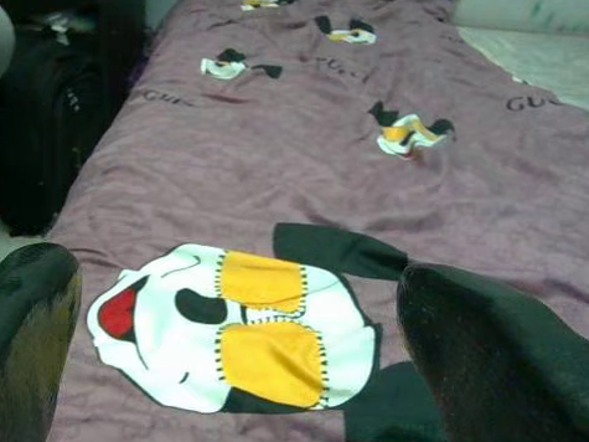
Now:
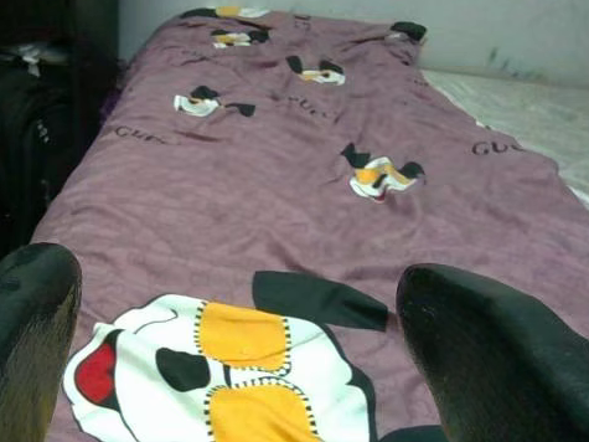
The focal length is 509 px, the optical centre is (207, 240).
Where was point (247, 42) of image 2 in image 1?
[275, 4]
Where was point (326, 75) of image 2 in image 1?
[356, 34]
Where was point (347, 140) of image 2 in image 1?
[376, 99]
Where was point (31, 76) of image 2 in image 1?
[60, 45]
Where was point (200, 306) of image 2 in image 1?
[221, 253]
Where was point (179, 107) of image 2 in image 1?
[206, 70]
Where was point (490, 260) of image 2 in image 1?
[516, 211]
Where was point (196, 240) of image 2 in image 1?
[222, 195]
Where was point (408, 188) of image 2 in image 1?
[436, 144]
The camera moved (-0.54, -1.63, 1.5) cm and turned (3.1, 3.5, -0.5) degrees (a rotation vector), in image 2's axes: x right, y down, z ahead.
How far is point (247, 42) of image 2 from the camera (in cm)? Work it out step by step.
Same point in image 1: (275, 4)
Lens distortion: small
With the camera's turn undone = (275, 4) rotated by (-3.1, -3.5, 0.5) degrees = (244, 38)
Disparity in y = 38 - 42 = -4 px, too small to triangulate
Depth ≈ 109.9 cm
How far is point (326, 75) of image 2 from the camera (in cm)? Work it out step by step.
Same point in image 1: (356, 34)
Lens distortion: small
With the camera's turn undone = (356, 34) rotated by (-3.1, -3.5, 0.5) degrees = (322, 69)
Disparity in y = 69 - 75 = -6 px, too small to triangulate
Depth ≈ 99.5 cm
